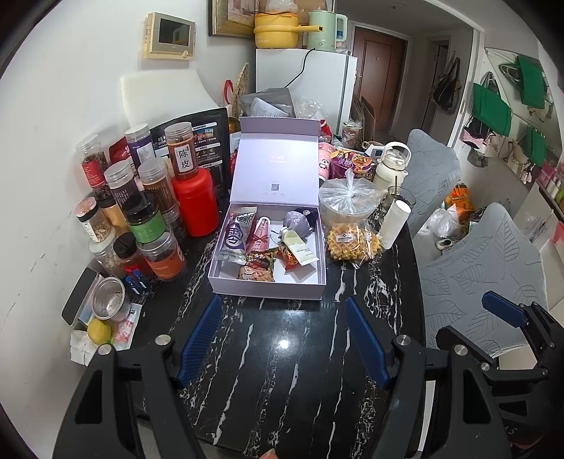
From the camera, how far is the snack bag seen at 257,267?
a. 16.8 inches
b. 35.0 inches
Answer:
a.
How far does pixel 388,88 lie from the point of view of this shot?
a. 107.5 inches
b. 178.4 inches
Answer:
a.
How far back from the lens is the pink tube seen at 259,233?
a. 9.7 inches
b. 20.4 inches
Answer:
b.
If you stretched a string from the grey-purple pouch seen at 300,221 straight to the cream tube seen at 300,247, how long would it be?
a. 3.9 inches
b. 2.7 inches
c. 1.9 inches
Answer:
b.
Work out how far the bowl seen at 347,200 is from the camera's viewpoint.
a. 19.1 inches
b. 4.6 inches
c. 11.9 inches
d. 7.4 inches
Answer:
a.
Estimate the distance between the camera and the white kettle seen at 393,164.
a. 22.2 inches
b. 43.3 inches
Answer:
a.
